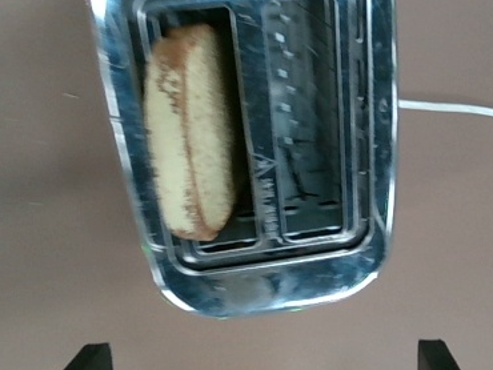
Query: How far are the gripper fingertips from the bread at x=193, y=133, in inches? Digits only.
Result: 4
